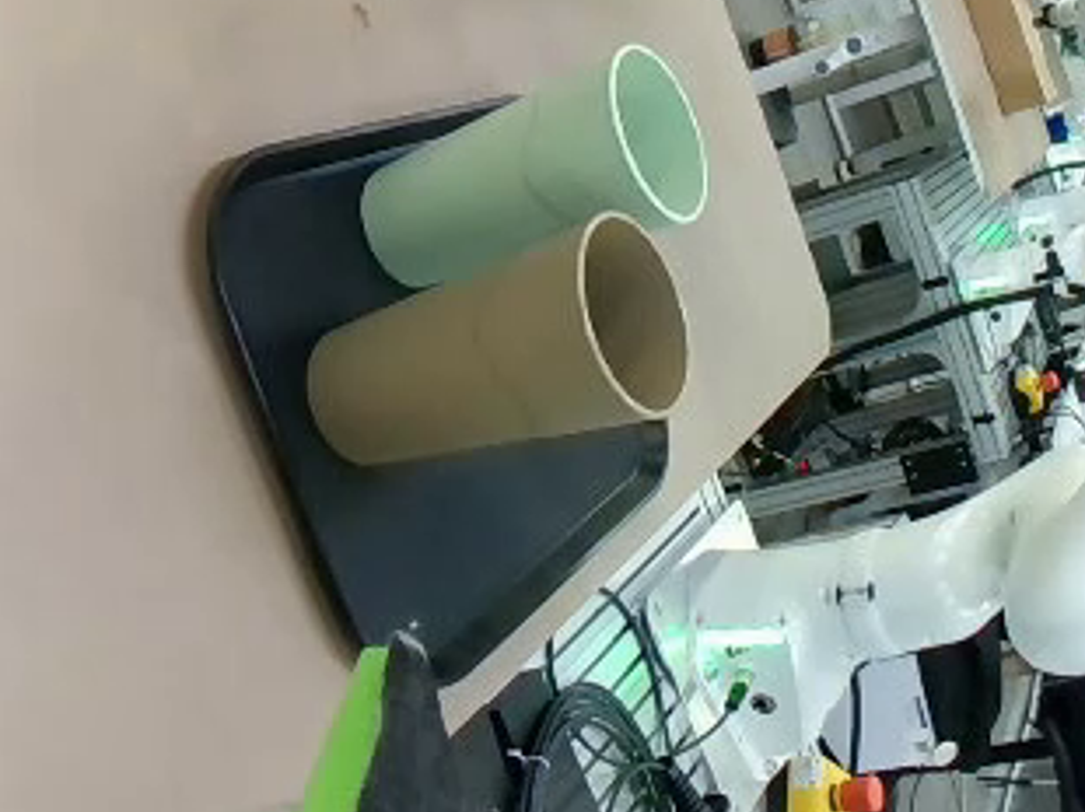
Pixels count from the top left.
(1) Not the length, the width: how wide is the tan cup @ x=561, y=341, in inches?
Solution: 2.7 inches, roughly.
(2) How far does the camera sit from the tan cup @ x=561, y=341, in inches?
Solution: The tan cup @ x=561, y=341 sits about 19.2 inches away.
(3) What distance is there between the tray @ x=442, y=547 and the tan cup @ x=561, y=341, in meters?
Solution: About 0.185 meters.
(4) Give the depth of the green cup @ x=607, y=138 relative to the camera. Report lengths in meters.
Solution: 0.553 meters.
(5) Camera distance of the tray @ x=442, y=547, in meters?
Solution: 0.614 meters, roughly.
